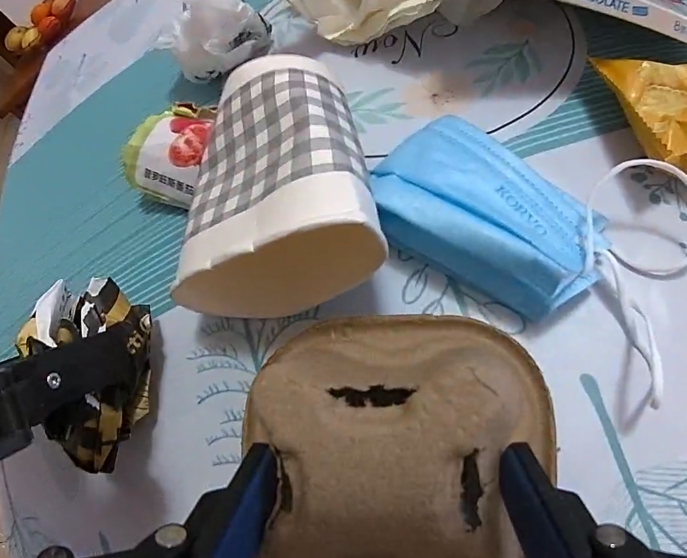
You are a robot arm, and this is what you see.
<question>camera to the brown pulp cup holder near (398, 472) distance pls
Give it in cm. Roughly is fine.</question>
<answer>Roughly 10 cm</answer>
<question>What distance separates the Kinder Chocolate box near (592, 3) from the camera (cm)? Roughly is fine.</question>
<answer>Roughly 13 cm</answer>
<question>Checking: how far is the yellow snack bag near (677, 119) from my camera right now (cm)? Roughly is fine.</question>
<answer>Roughly 12 cm</answer>
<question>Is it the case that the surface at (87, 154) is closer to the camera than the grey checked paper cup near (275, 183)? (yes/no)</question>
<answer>No</answer>
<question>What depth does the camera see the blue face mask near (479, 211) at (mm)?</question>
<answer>Roughly 134 mm</answer>
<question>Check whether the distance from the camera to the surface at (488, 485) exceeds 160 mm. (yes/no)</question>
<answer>No</answer>
